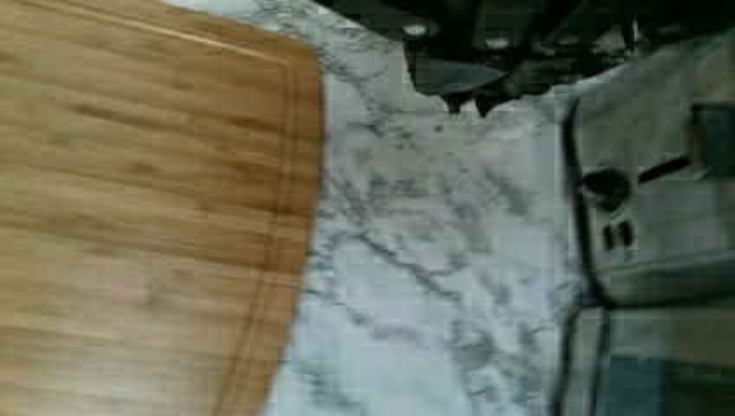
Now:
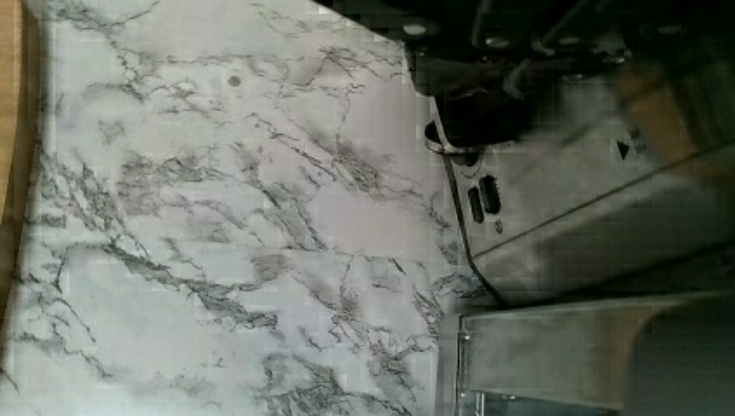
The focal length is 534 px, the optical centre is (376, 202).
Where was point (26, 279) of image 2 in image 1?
[311, 253]
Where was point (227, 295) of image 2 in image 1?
[431, 277]
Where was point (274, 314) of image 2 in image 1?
[459, 293]
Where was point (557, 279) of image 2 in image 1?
[664, 295]
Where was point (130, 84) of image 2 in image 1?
[374, 125]
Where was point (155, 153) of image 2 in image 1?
[389, 175]
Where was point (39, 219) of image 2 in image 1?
[317, 213]
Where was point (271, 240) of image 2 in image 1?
[458, 243]
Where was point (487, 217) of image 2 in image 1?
[619, 247]
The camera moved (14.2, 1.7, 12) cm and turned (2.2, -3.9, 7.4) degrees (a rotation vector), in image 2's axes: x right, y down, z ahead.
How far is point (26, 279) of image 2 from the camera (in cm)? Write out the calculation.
In image 1: (311, 253)
Lens distortion: small
Corrected for the turn = (311, 253) rotated by (-2.2, 3.9, -7.4) degrees = (356, 279)
Disparity in x = 356 - 26 = 330 px
Pixels from centre = 356 - 376 = -20 px
Depth = (focal length * move right - pixels from centre * move ahead) / disparity = (534 * 14.2 - (-20) * 12) / 330 = (7582.8 - (-240)) / 330 = 7822.8 / 330 = 23.7 cm
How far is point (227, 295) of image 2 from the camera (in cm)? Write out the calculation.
In image 1: (431, 277)
Lens distortion: small
Corrected for the turn = (431, 277) rotated by (-2.2, 3.9, -7.4) degrees = (479, 289)
Disparity in x = 479 - 227 = 252 px
Pixels from centre = 479 - 376 = 103 px
Depth = (focal length * move right - pixels from centre * move ahead) / disparity = (534 * 14.2 - 103 * 12) / 252 = (7582.8 - 1236) / 252 = 6346.8 / 252 = 25.2 cm
